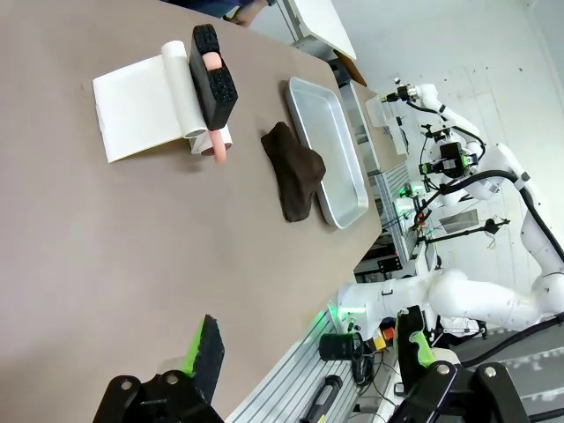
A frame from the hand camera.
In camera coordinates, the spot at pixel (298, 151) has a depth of 22.2 inches.
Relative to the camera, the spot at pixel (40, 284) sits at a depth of 8.6 inches.
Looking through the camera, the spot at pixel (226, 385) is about 14.4 inches away.
